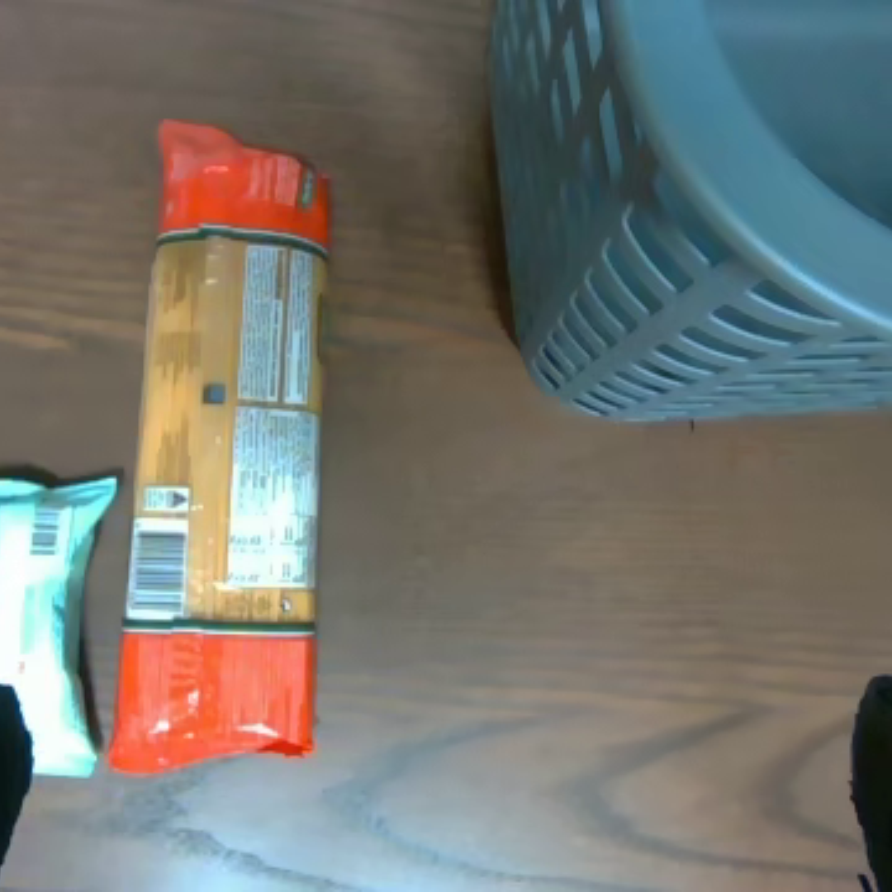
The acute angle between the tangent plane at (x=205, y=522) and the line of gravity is 84°.
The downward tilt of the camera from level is 76°.
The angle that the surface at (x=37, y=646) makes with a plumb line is 77°.
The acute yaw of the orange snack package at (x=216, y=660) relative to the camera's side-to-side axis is 89°.
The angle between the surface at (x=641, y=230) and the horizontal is 84°.
